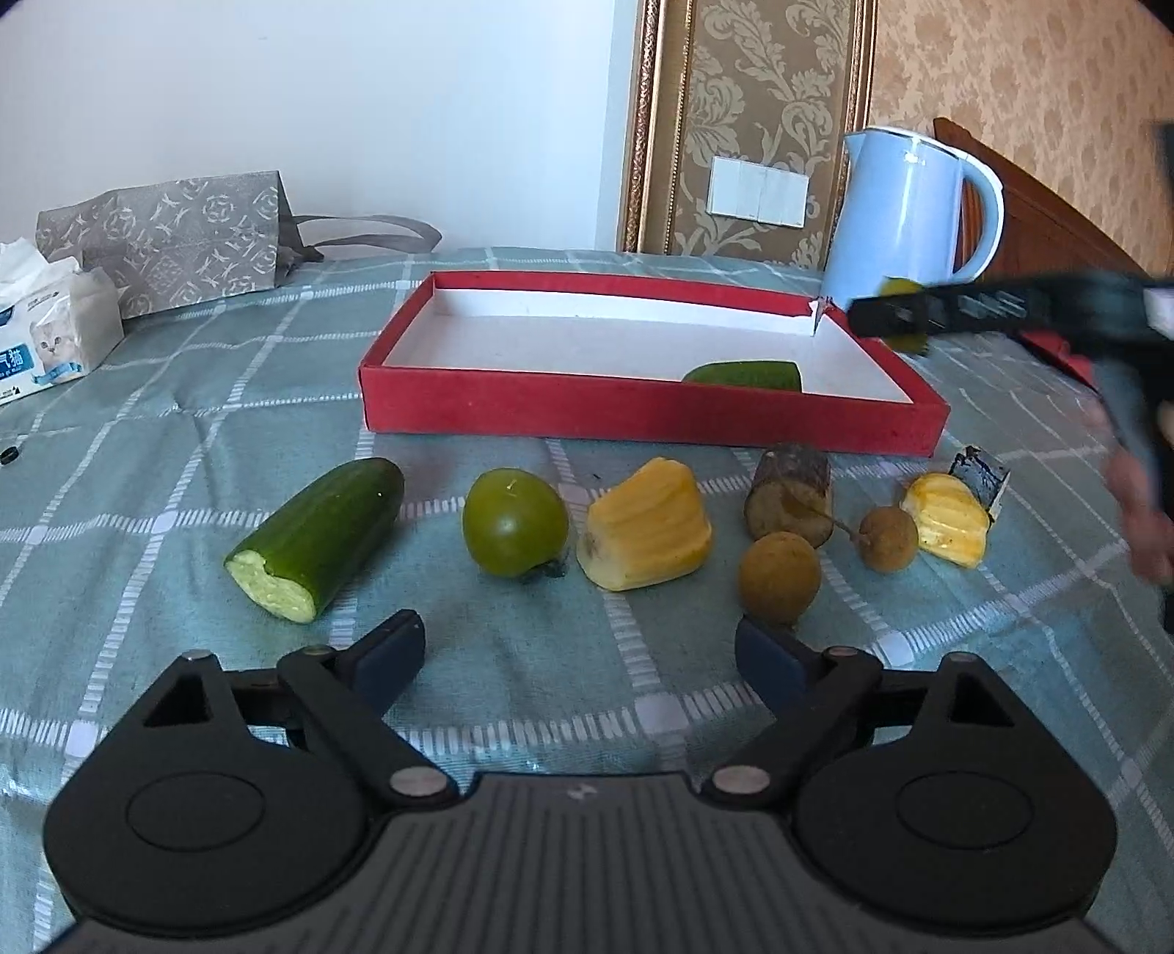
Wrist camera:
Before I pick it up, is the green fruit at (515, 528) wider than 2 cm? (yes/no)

Yes

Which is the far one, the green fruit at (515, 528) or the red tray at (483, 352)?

Between the red tray at (483, 352) and the green fruit at (515, 528), the one that lies farther from the camera is the red tray.

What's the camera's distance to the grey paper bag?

The estimated depth of the grey paper bag from the camera is 37.4 cm.

